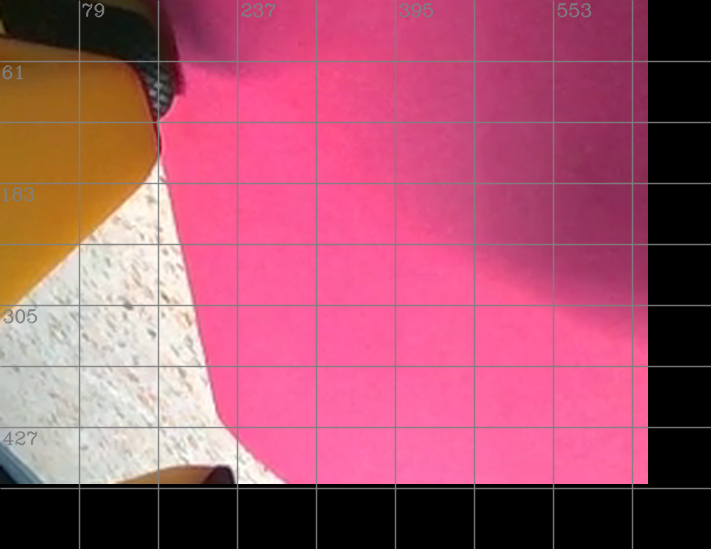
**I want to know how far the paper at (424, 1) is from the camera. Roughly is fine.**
Roughly 9cm from the viewpoint.

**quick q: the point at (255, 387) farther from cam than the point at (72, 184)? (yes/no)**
yes

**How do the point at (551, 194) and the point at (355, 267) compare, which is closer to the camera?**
The nearer one is the point at (551, 194).

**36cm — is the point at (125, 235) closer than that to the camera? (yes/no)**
yes

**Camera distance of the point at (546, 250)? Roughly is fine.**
I'd say 10cm.

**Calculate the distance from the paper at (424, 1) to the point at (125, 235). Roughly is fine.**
11cm

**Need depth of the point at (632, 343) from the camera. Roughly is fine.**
Roughly 9cm from the viewpoint.

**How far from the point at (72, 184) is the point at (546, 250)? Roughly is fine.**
approx 6cm

